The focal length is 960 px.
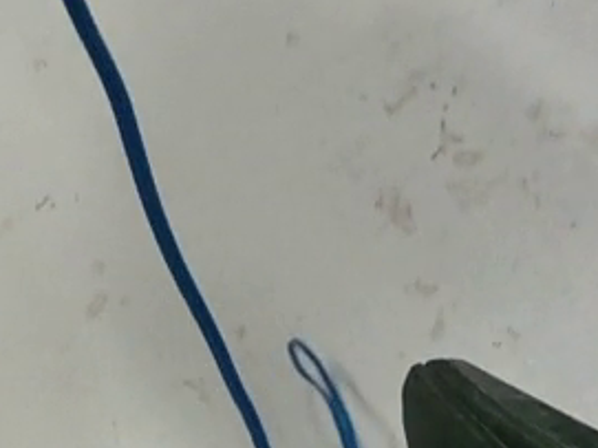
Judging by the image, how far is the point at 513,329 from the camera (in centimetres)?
33.6

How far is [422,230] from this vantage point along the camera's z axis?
14.29 inches

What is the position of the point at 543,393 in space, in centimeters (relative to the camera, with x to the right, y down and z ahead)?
(7.7, 5.5, 32.3)

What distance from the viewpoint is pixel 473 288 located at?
34.8 cm

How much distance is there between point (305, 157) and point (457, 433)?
0.879 feet

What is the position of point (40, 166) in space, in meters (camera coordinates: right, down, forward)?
(-0.118, -0.026, 0.425)

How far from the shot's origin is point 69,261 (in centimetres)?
39.5

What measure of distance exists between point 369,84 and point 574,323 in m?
0.130

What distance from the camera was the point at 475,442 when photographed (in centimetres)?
12.4

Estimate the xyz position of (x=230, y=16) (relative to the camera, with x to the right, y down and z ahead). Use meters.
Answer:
(-0.033, -0.094, 0.442)

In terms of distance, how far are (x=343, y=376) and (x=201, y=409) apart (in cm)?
5.2

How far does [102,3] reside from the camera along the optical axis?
1.539ft

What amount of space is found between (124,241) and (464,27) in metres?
0.163

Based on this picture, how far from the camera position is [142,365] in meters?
0.362

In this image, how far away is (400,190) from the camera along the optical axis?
0.374 meters

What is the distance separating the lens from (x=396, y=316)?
13.71 inches

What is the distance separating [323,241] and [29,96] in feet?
0.567

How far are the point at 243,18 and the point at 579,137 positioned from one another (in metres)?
0.158

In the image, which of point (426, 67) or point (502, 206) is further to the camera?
point (426, 67)
